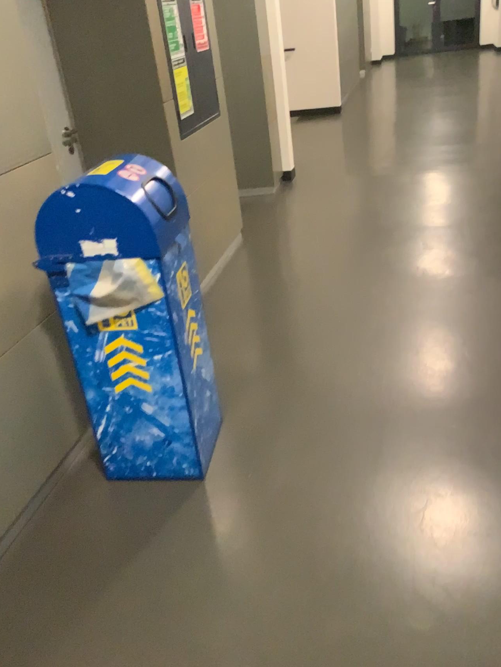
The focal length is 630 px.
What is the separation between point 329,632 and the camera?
1.62 meters

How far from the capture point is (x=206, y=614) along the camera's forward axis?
1.71 metres

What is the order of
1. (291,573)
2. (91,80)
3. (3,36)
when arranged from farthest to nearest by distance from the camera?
(91,80) > (3,36) > (291,573)

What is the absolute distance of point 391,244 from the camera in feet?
12.9

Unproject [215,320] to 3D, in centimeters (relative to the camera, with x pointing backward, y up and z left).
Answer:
(-329, 7, 18)

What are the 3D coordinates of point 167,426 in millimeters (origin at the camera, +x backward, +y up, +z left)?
(-2152, -318, 281)

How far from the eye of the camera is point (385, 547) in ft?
6.05

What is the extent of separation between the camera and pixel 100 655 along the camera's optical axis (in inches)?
64.7

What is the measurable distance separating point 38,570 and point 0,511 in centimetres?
22

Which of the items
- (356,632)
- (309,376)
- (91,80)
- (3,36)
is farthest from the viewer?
(91,80)

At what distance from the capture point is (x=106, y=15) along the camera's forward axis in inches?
119

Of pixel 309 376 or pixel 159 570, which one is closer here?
pixel 159 570

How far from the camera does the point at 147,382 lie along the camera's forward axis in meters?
2.08

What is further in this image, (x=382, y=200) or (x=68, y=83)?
(x=382, y=200)

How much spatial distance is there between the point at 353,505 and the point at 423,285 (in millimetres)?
1674

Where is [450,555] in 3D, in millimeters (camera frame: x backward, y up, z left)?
(-1784, -628, -564)

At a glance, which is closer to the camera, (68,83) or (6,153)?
(6,153)

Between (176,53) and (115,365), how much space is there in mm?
2059

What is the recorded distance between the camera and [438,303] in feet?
10.3

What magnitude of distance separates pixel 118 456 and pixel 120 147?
5.91ft

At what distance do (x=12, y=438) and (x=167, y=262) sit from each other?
2.51 feet

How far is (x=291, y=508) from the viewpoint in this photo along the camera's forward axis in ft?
6.64

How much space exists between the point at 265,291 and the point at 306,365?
2.81 feet
